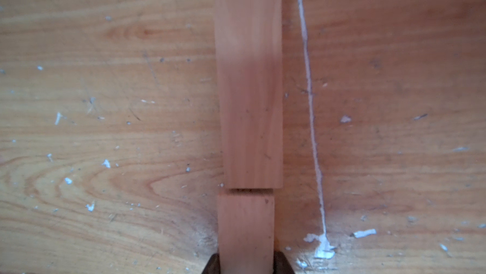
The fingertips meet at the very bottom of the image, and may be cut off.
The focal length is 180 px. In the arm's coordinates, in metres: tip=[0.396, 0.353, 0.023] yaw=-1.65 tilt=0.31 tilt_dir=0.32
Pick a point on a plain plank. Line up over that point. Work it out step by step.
Plain plank: at (245, 225)
Where the gripper would land: (249, 263)
Error right in the image ~ -0.001 m
Error up in the image ~ 0.025 m
Image right, in the arm's axes = (cos(yaw), sin(yaw)) = (cos(-1.65), sin(-1.65)) = (-0.079, -0.997)
Image up, in the arm's axes = (-sin(yaw), cos(yaw)) = (0.997, -0.079)
Move = error right * image right + error up * image up = -0.001 * (-0.079, -0.997) + 0.025 * (0.997, -0.079) = (0.025, -0.001) m
New position = tip + move = (0.396, 0.353) + (0.025, -0.001) = (0.421, 0.352) m
Length of the move = sqrt(0.025**2 + (-0.001)**2) = 0.025 m
Lined up already (within 0.02 m)? 0.025 >= 0.02, so no
